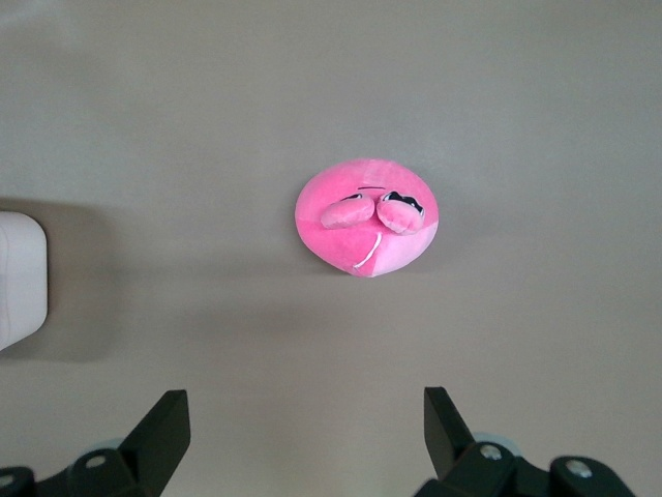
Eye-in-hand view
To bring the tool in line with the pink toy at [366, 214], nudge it right.
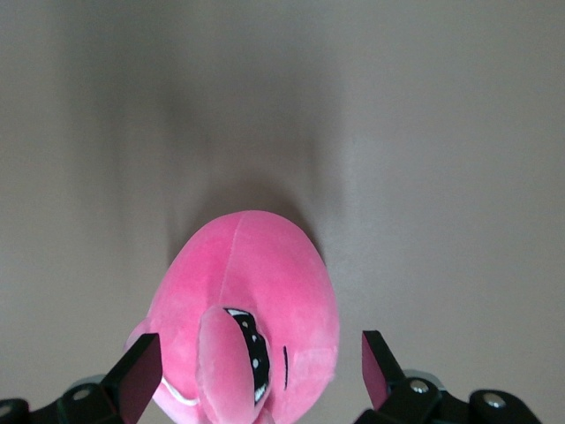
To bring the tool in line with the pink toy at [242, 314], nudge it left.
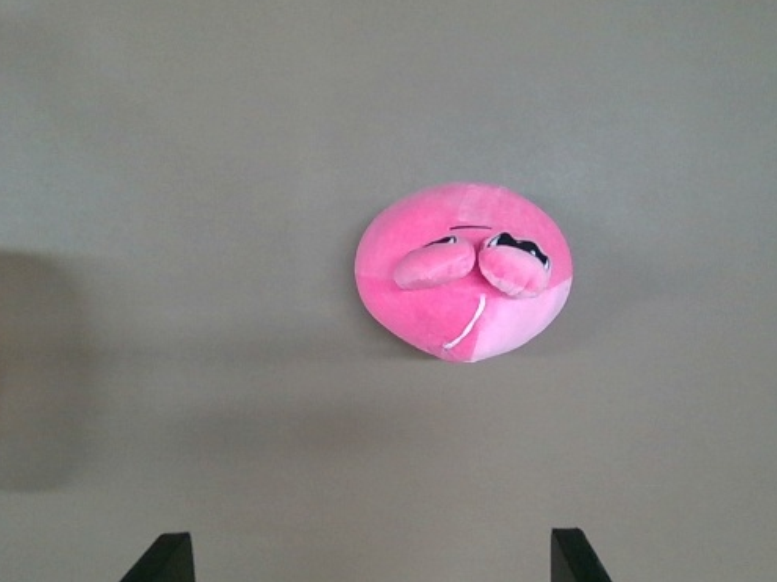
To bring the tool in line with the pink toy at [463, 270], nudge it right.
